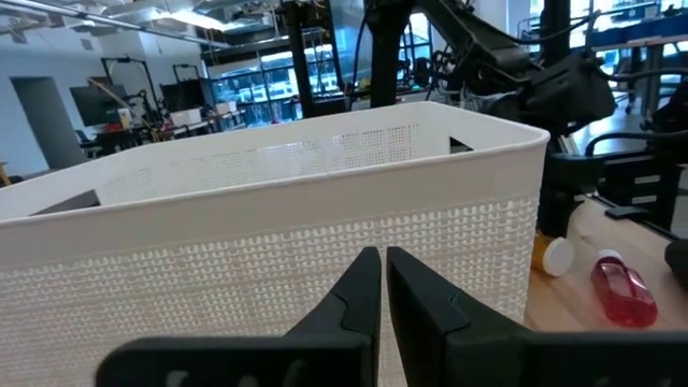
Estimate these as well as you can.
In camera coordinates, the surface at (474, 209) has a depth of 6.3 in.
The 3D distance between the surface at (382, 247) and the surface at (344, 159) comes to 10.8 in.
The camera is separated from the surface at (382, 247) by 6.6 in.
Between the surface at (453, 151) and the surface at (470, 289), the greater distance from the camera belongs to the surface at (453, 151).
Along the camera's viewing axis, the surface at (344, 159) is 17.0 in out.
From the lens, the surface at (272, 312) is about 7.1 in away.
